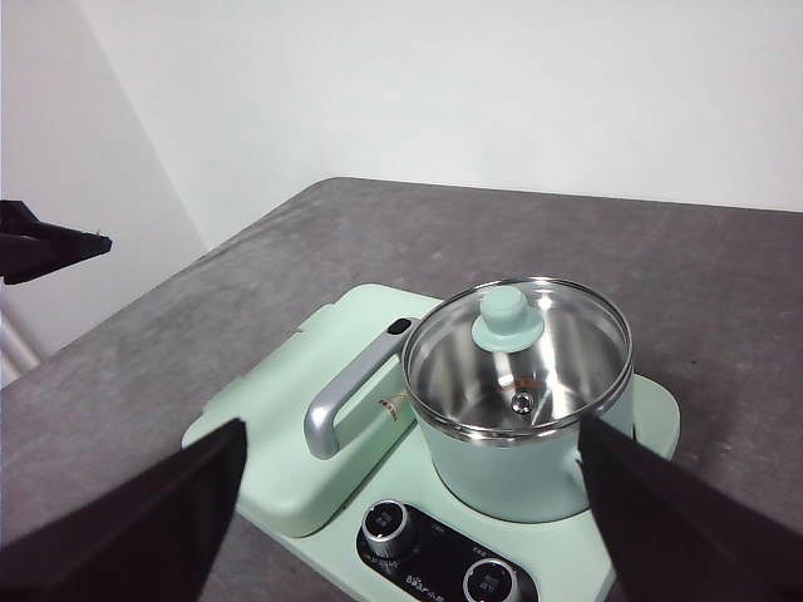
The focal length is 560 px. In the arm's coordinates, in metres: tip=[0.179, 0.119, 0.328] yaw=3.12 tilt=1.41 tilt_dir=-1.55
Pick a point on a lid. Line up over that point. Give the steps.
Lid: at (540, 356)
Going straight down, the gripper lands: below the picture
Error right in the picture ≈ 0.050 m
Error up in the picture ≈ 0.241 m
Picture right, in the arm's axes = (cos(yaw), sin(yaw)) = (cos(3.12), sin(3.12)) = (-1.000, 0.022)
Picture up, in the arm's axes = (-sin(yaw), cos(yaw)) = (-0.022, -1.000)
Move = error right × picture right + error up × picture up = 0.050 × (-1.000, 0.022) + 0.241 × (-0.022, -1.000) = (-0.055, -0.240) m
New position = tip + move = (0.179, 0.119) + (-0.055, -0.240) = (0.124, -0.121) m
Length of the move = √((-0.055)² + (-0.240)²) = 0.246 m
Lined up before the move (within 0.02 m)? 0.246 ≥ 0.02, so no
